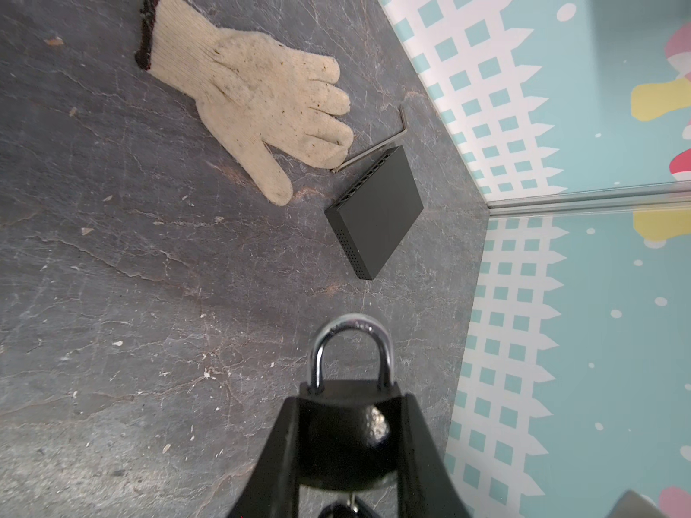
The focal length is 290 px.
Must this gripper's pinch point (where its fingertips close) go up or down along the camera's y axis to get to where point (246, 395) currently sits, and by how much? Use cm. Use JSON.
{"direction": "down", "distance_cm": 7.3}

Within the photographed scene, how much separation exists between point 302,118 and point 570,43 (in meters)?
0.416

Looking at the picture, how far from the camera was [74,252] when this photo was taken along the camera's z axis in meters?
0.189

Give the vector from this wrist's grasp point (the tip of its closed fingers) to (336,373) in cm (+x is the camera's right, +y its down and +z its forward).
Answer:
(-1.0, 8.4, 26.8)

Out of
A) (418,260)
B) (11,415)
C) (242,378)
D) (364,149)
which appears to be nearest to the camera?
(11,415)

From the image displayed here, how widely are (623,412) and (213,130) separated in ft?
2.324

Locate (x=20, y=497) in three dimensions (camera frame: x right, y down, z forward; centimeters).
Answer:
(-19.5, 13.3, 17.8)

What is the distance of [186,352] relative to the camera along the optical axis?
24.0 centimetres

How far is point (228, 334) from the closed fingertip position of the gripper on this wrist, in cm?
20.0

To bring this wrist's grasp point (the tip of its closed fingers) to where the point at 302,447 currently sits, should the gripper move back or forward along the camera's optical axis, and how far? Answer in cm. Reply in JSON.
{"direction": "back", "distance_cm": 1.8}

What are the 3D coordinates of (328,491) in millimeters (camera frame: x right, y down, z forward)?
(-4, 47, 64)

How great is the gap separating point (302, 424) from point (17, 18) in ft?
0.879

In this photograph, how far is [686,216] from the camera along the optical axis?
0.536m

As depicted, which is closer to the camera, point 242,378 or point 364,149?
point 242,378

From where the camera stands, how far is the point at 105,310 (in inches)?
7.96

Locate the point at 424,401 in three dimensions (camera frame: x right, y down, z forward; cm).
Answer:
(14.0, 23.5, 51.9)

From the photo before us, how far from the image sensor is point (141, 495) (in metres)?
0.221

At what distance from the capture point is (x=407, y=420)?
0.077 meters

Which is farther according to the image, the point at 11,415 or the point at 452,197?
the point at 452,197

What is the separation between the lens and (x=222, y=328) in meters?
0.260

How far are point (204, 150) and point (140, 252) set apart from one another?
93 millimetres

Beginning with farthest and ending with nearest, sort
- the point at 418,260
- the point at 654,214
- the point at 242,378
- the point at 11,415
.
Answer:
the point at 654,214
the point at 418,260
the point at 242,378
the point at 11,415

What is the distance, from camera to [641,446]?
46.1cm

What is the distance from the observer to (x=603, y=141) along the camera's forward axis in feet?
1.720

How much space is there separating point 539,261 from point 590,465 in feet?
1.187

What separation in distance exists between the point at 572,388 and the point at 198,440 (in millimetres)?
619
